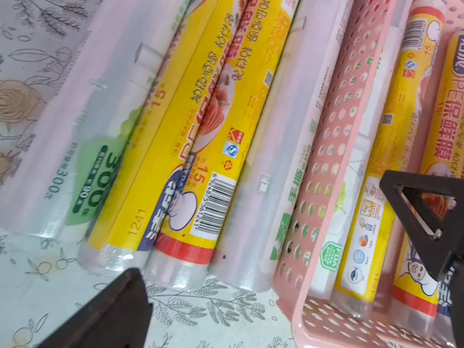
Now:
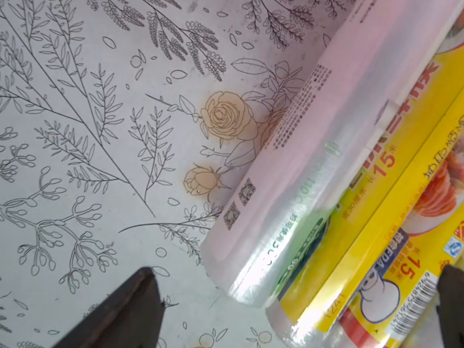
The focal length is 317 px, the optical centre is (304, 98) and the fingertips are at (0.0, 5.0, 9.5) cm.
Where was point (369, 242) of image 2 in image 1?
[157, 157]
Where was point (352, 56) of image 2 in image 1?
[106, 17]
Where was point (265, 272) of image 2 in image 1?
[56, 202]
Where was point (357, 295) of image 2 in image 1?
[164, 216]
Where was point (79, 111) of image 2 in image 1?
out of view
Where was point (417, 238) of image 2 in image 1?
[202, 152]
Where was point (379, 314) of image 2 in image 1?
[183, 221]
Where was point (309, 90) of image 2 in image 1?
[77, 50]
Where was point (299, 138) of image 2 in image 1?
[71, 84]
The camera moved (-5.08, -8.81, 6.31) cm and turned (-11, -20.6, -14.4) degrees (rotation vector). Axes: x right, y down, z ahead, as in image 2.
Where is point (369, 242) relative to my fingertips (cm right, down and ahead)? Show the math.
Same point in image 1: (157, 157)
Lens distortion: small
Without the rotation = (157, 157) rotated by (11, 20.6, 14.4) degrees = (279, 72)
Disparity in y = 72 − 242 = -170 px
Pixels from centre = 72 − 98 = -26 px
Depth = (focal length × move down − pixels from centre × move ahead) ÷ disparity = (317 × (-8.81) − (-26) × 6.31) ÷ (-170) = (-2792.77 − (-164.06)) ÷ (-170) = -2628.71 ÷ (-170) = 15.5 cm
Right of the camera ≈ 3.2 cm
Down from the camera ≈ 6.6 cm
From the fingertips = (right, down, depth) − fingertips = (3.2, 6.6, 15.5) − (0.0, 5.0, 9.5) = (3.2, 1.6, 6.0) cm
Would the fingertips close on that exact spot? no
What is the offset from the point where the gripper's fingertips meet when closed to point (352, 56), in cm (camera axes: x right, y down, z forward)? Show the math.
Same point in image 1: (106, 17)
Lens distortion: small
Without the rotation = (106, 17) rotated by (11, 20.6, 14.4) degrees = (261, -68)
Disparity in y = -68 − 56 = -124 px
Pixels from centre = -68 − 98 = -166 px
Depth = (focal length × move down − pixels from centre × move ahead) ÷ disparity = (317 × (-8.81) − (-166) × 6.31) ÷ (-124) = (-2792.77 − (-1047.46)) ÷ (-124) = -1745.31 ÷ (-124) = 14.1 cm
Right of the camera ≈ 2.1 cm
Down from the camera ≈ -1.7 cm
From the fingertips = (right, down, depth) − fingertips = (2.1, -1.7, 14.1) − (0.0, 5.0, 9.5) = (2.1, -6.7, 4.6) cm
Would the fingertips close on that exact spot? no
